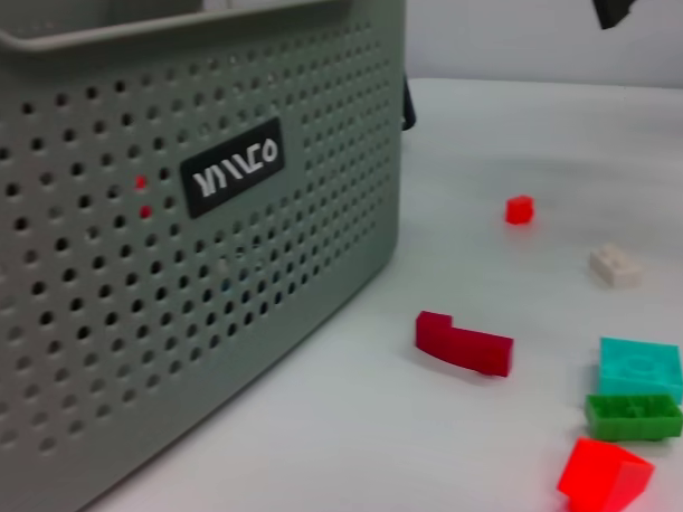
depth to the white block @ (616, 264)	379 mm.
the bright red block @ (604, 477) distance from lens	224 mm.
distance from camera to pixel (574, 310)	358 mm.
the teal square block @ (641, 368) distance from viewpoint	288 mm.
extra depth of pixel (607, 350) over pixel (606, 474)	77 mm.
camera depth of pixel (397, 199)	400 mm.
